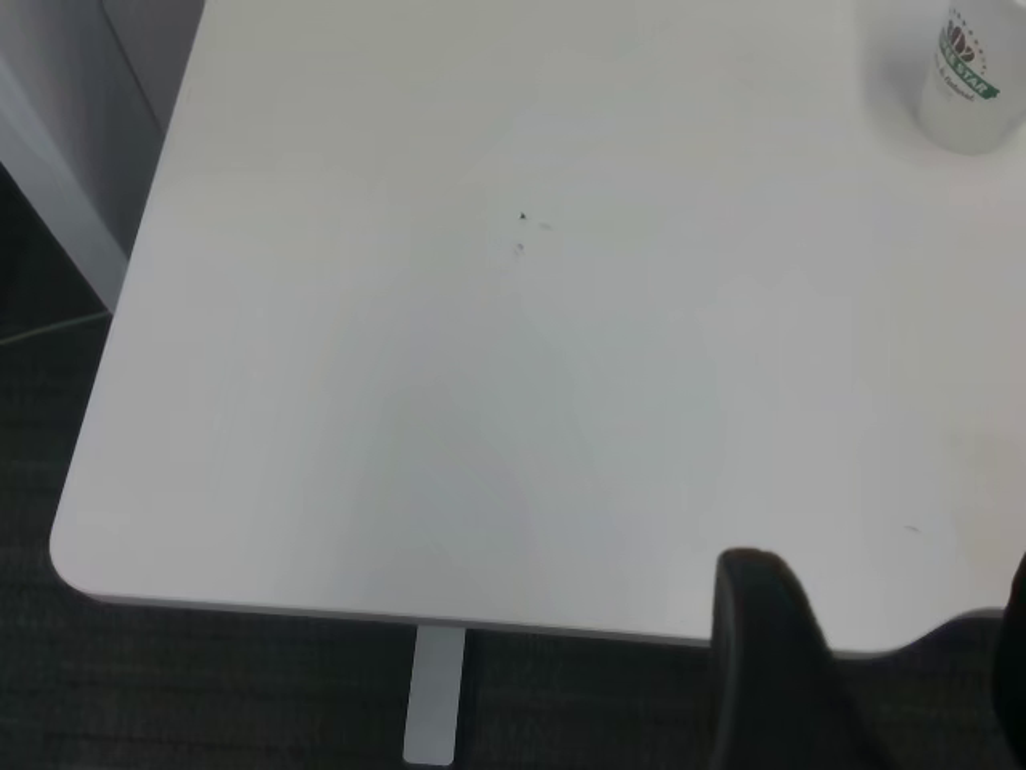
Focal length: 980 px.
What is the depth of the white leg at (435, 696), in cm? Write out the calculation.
Physical size ≈ 5.8 cm
Endpoints: (411, 694), (459, 698)
Size in the image = √((459 − 411)² + (698 − 694)²) = 48 px
Depth = focal length × physical size ÷ size in the image = 980 × 5.8 ÷ 48 = 118.4 cm
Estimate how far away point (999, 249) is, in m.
0.552
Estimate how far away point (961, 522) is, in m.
0.485
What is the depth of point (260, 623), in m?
1.245
